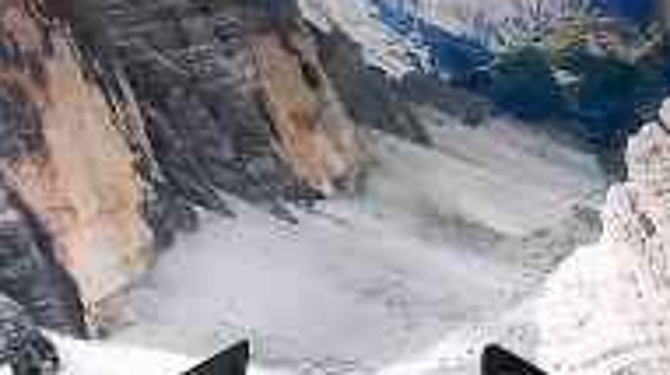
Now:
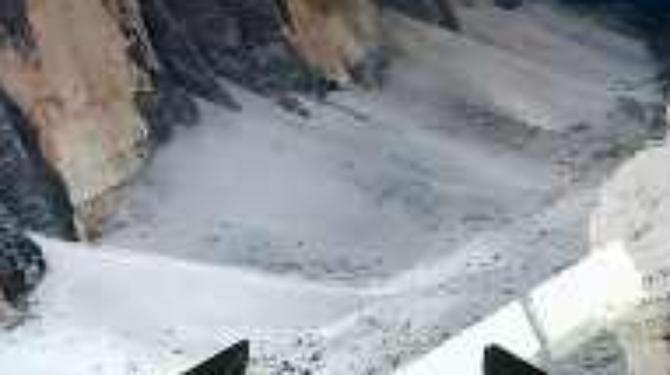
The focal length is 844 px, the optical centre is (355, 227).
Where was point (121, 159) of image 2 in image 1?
[128, 263]
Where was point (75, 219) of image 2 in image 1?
[86, 318]
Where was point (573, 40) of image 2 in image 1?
[532, 154]
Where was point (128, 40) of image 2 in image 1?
[134, 155]
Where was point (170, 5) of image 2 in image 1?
[172, 123]
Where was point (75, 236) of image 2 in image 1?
[86, 334]
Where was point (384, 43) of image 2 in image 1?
[363, 157]
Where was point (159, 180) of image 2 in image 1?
[163, 282]
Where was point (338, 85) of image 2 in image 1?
[324, 195]
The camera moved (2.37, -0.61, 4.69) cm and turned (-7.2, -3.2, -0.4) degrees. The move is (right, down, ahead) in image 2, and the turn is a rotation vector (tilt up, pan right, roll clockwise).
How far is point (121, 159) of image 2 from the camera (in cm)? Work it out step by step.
In image 1: (128, 263)
Lens distortion: small
Corrected for the turn = (128, 263) rotated by (7.2, 3.2, 0.4) degrees = (178, 156)
Parallax in x = 178 - 121 = 57 px
Pixels from centre = 178 - 355 = -177 px
Depth = (focal length × move right - pixels from centre × move ahead) / parallax = (844 × 2.37 - (-177) × 4.69) / 57 = (2000.28 - (-830.13)) / 57 = 2830.41 / 57 = 49.7 cm
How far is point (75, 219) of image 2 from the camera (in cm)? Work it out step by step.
In image 1: (86, 318)
Lens distortion: small
Corrected for the turn = (86, 318) rotated by (7.2, 3.2, 0.4) degrees = (138, 209)
Parallax in x = 138 - 75 = 63 px
Pixels from centre = 138 - 355 = -217 px
Depth = (focal length × move right - pixels from centre × move ahead) / parallax = (844 × 2.37 - (-217) × 4.69) / 63 = (2000.28 - (-1017.73)) / 63 = 3018.01 / 63 = 47.9 cm
